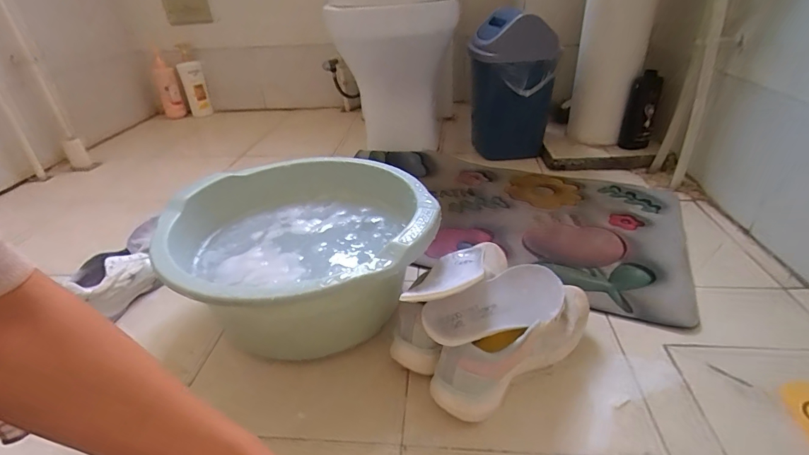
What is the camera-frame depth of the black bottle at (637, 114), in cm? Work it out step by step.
Opposite edges: (651, 69), (631, 150)
Real span across the line of sight ≈ 21.0 cm
Apparent span = sqrt((651 - 631)^2 + (150 - 69)^2) = 83 px
Focal length ≈ 410 px
Distance from the camera = focal length * real span / apparent span = 410 * 21.0 / 83 = 103.7 cm
